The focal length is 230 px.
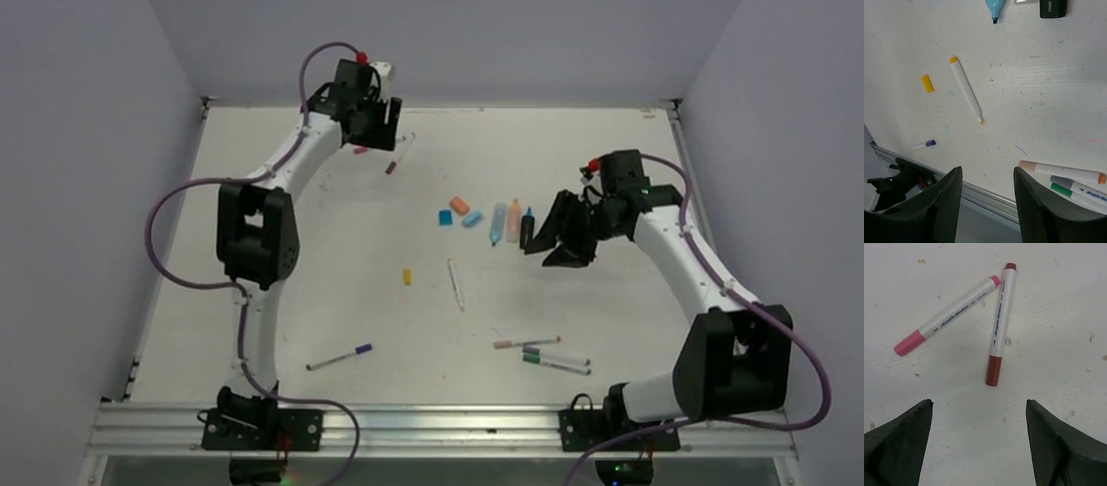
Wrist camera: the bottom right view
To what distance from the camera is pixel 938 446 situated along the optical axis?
0.247 m

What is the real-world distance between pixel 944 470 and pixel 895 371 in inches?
4.59

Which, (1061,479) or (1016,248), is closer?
(1061,479)

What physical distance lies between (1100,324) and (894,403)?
0.231 meters

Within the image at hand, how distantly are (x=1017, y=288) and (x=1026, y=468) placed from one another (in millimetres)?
195

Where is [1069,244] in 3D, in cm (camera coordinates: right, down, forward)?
(8.6, -12.3, 23.2)

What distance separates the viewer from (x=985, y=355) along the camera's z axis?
23.9 cm

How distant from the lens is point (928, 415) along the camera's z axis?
0.138 metres

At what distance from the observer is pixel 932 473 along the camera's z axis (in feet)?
0.820

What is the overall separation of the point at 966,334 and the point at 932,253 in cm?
8.5

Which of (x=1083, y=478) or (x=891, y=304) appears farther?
(x=891, y=304)

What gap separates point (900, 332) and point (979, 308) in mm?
82

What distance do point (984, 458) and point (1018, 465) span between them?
0.127 feet

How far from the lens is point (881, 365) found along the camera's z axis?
236 millimetres

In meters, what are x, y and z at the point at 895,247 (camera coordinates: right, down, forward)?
(-0.087, -0.113, 0.226)

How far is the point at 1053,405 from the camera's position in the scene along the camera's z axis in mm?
247

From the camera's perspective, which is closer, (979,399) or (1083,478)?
(1083,478)

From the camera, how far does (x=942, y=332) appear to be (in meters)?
0.235

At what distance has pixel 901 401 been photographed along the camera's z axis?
24.0cm

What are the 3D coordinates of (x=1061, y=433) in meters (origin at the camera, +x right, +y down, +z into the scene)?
(0.030, 0.027, 0.091)

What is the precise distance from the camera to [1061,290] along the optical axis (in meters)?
0.236
